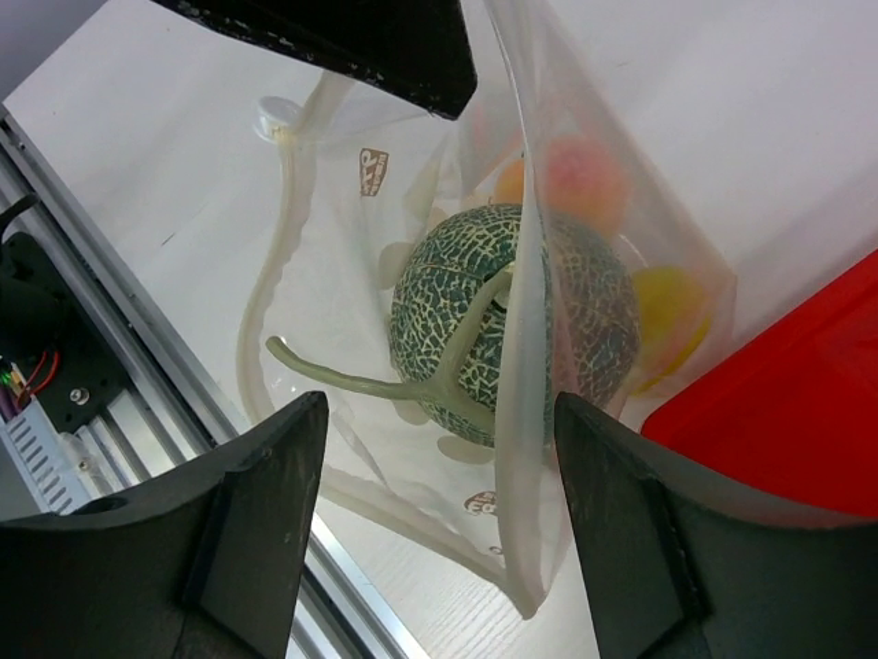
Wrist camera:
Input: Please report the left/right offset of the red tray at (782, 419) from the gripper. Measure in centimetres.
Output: 20.7 to the right
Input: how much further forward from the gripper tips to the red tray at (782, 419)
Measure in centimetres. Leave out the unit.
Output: 8.7
